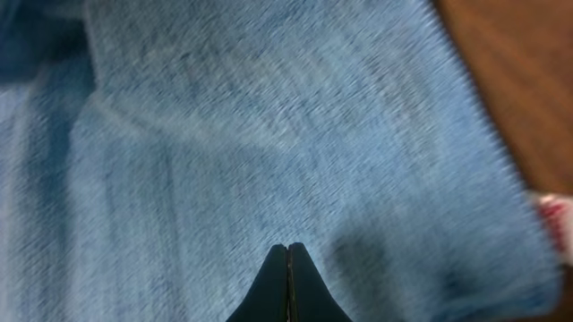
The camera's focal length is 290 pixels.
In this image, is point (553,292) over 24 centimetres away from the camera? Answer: No
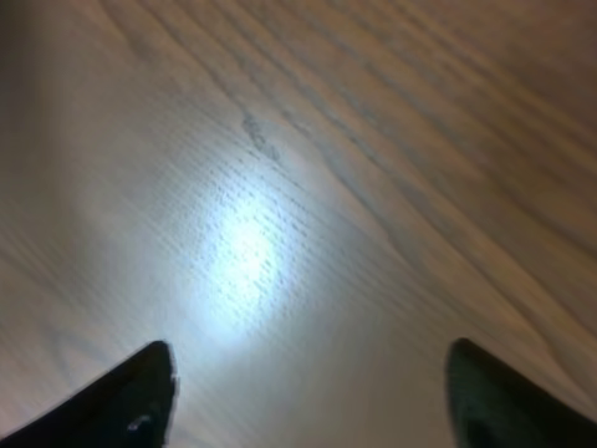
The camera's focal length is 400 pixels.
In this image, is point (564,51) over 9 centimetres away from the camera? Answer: Yes
